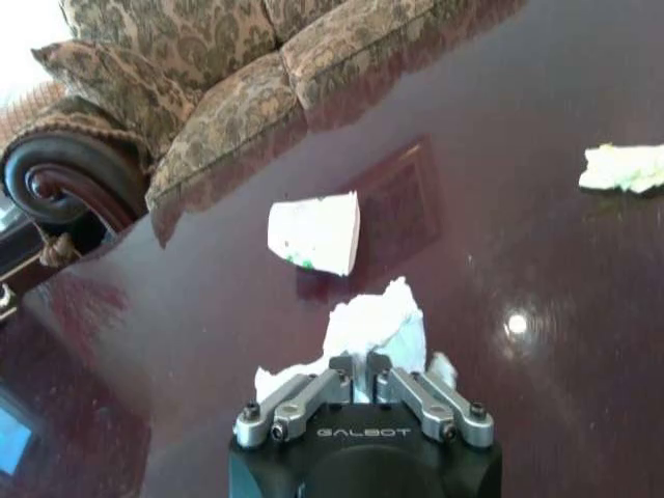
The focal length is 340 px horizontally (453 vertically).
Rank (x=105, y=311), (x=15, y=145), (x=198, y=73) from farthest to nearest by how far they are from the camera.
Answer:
(x=198, y=73) → (x=15, y=145) → (x=105, y=311)

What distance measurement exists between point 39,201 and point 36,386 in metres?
0.757

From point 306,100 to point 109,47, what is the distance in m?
0.677

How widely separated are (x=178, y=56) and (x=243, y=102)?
1.805 ft

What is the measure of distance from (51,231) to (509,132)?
127.0 centimetres

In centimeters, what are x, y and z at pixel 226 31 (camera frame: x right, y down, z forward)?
(-45.0, -69.2, 137.2)

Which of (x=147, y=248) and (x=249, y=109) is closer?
(x=147, y=248)

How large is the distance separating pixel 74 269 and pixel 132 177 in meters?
0.467

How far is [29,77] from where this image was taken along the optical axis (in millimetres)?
1581

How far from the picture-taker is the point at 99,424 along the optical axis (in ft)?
1.120

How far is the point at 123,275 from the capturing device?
1.713 feet

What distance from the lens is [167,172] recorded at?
100.5 cm

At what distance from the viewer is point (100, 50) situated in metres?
1.027

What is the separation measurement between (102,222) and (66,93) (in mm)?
342

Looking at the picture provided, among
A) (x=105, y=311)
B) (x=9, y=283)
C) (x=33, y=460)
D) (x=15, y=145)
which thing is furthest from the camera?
(x=9, y=283)

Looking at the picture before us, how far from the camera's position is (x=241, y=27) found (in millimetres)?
1377

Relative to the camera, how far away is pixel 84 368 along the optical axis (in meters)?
0.410

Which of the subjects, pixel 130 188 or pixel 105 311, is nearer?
pixel 105 311

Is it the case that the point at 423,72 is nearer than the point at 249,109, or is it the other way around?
the point at 423,72

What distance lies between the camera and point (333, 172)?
1.516ft

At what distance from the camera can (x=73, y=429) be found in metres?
0.353

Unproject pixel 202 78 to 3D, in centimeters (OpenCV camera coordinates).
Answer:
(-55.6, -55.6, 139.4)

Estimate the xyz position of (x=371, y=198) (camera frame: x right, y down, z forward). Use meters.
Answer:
(0.041, -0.050, 0.390)
